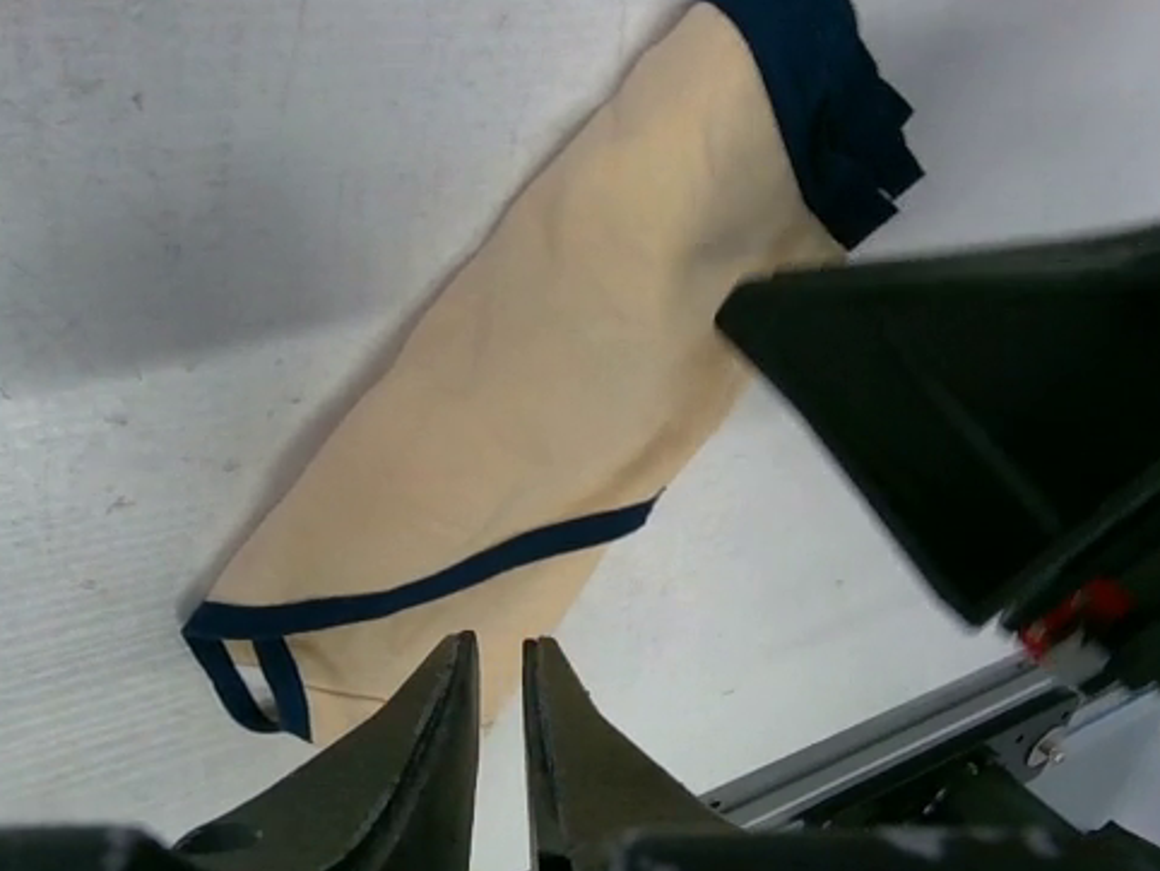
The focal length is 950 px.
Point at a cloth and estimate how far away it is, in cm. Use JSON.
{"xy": [559, 381], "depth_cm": 23.0}
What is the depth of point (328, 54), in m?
0.173
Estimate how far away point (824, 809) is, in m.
0.439
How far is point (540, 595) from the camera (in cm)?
26.4
